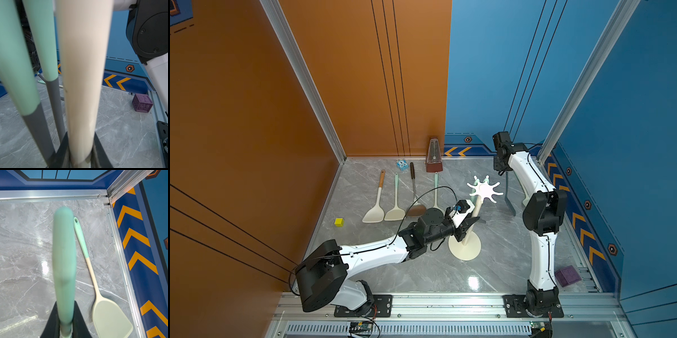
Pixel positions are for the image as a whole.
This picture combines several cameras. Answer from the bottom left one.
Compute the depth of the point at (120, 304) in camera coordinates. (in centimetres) 32.5 cm
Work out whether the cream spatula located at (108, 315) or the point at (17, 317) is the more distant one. the cream spatula located at (108, 315)
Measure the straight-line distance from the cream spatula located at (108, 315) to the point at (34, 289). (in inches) 8.3 in
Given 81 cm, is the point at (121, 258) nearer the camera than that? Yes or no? yes
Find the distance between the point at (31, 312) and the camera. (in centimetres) 20.1 cm
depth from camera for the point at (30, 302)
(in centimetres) 20.2 cm
